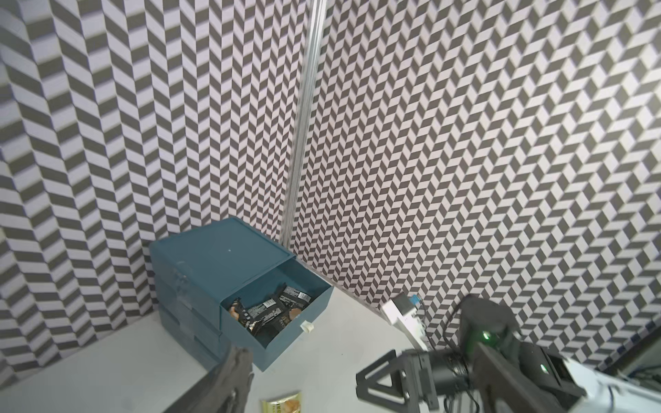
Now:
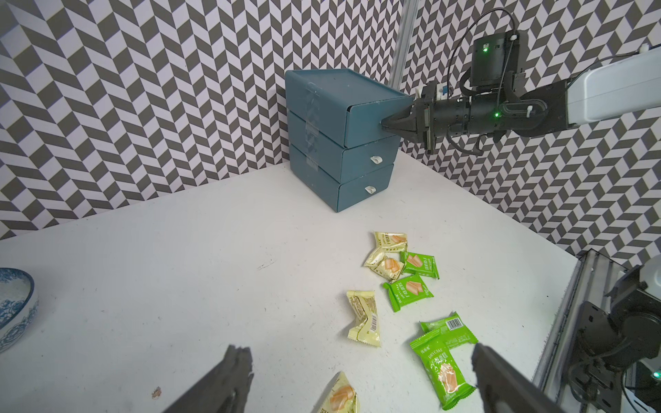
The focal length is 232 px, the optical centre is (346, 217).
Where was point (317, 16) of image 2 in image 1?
[195, 172]
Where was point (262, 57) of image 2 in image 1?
[120, 221]
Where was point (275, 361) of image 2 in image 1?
out of view
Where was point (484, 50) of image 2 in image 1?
moved
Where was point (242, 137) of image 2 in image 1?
[85, 308]
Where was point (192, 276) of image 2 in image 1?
out of view
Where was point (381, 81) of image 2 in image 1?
[275, 201]
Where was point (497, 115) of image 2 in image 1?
moved
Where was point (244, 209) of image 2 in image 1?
out of view
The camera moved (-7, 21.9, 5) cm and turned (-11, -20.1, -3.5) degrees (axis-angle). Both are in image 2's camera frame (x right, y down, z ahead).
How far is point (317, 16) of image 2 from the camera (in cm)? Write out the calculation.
Same point in image 1: (195, 172)
Lens distortion: small, but non-square pixels can throw off triangulation
Depth by eye ≈ 54.5 cm
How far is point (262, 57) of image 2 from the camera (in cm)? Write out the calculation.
Same point in image 1: (120, 221)
Lens distortion: small, but non-square pixels can throw off triangulation
Depth by eye ≈ 50.9 cm
